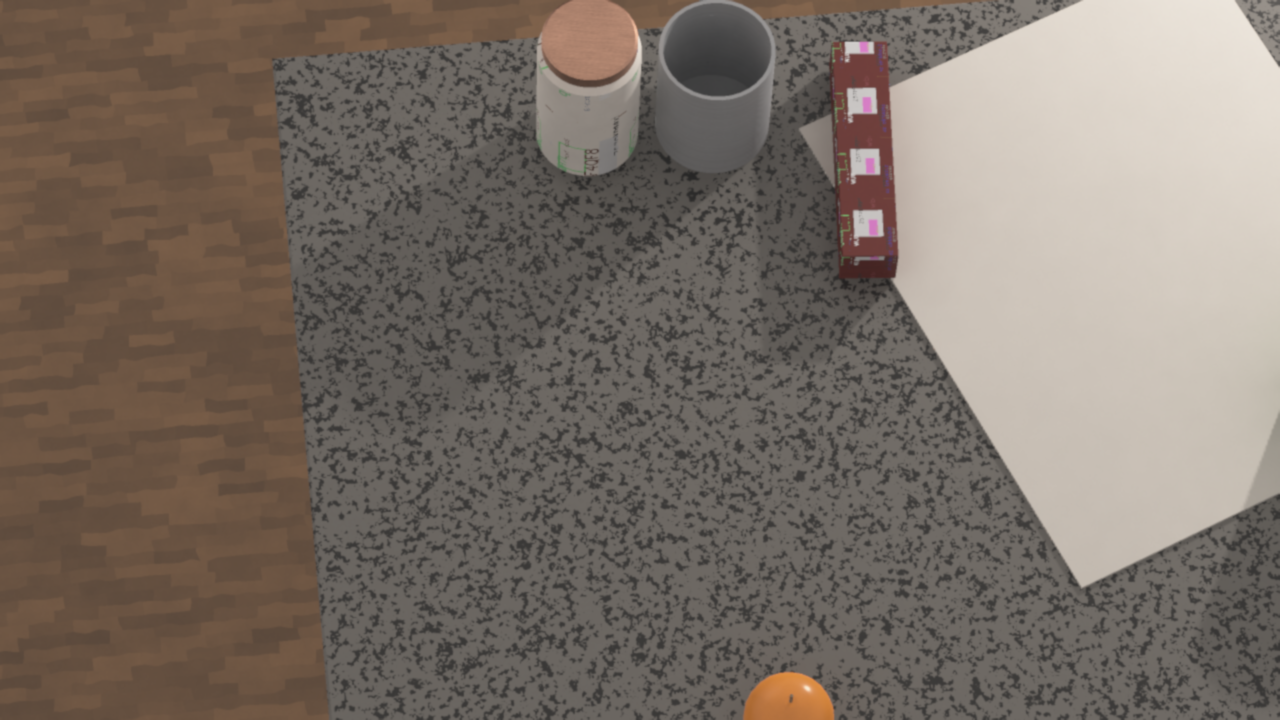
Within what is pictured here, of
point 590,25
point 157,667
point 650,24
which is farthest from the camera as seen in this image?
point 650,24

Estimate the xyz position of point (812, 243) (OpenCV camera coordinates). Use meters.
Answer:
(0.130, -0.088, 3.856)

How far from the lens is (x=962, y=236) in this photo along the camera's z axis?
3.86 metres

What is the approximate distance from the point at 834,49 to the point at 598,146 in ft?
0.66

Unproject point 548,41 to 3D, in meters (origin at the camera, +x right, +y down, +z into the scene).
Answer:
(-0.067, -0.234, 3.761)

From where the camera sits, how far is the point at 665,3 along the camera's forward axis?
4908mm

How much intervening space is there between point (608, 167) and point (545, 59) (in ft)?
0.45

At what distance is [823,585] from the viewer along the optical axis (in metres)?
3.73

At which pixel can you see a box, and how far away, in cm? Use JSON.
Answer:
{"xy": [863, 160], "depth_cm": 384.6}

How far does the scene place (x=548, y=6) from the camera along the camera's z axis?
4903mm

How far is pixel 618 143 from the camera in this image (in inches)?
151.29

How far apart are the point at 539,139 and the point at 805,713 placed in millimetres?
524

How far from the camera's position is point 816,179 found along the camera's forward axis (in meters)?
3.88

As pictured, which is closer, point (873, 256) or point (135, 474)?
point (873, 256)

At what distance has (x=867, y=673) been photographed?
369.7 cm

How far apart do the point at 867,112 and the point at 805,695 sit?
49.0cm

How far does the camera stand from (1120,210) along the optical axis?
3872mm
